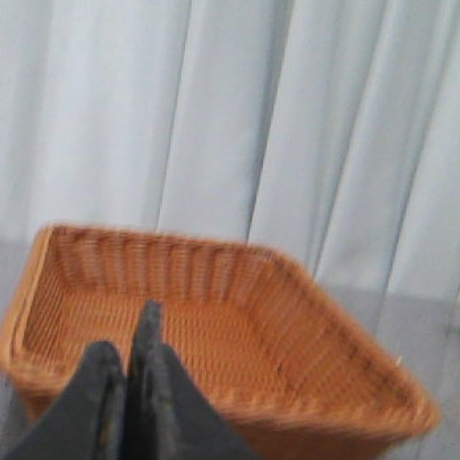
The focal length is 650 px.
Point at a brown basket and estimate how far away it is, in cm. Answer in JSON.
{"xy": [245, 357], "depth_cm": 51.6}
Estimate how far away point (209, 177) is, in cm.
79.2
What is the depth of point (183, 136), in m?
0.775
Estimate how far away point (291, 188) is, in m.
0.795
